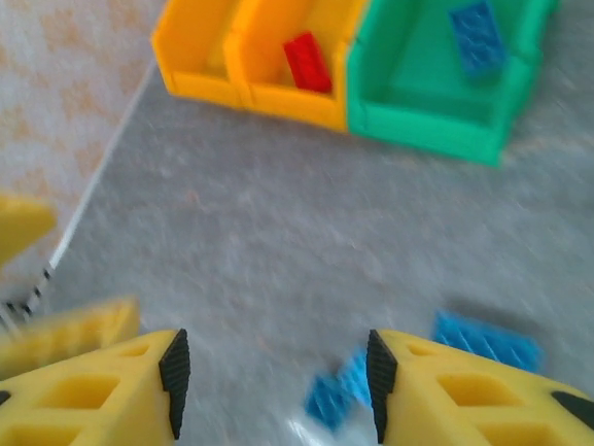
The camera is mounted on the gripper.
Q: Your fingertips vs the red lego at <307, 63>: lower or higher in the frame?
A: Lower
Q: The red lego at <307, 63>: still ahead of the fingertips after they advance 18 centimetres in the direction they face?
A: Yes
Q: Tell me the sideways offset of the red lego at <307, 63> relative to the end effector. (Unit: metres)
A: 0.030 metres right
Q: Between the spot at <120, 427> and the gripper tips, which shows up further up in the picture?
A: The gripper tips
